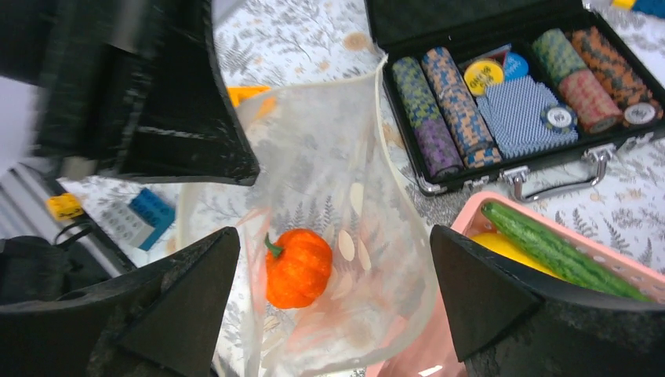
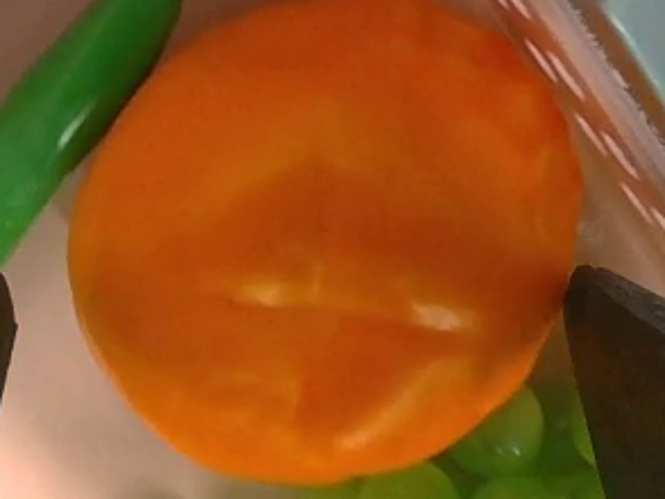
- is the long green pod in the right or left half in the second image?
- Left.
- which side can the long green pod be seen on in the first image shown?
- Right.
